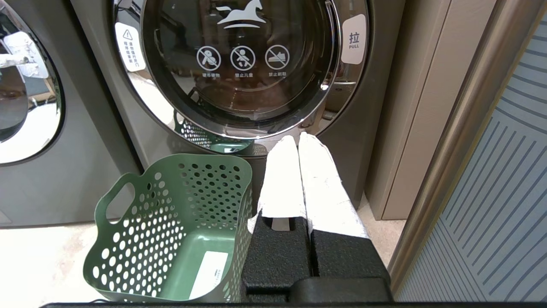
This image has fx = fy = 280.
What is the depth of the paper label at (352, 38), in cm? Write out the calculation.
True size ≈ 4.9 cm
Edges: (343, 38), (366, 39)
Size in the image = sqrt((366 - 343)^2 + (39 - 38)^2) = 23 px
Distance from the camera = focal length * true size / size in the image = 280 * 4.9 / 23 = 59.7 cm
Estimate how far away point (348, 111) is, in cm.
68.5
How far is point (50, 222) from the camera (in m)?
0.936
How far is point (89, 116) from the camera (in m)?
0.719
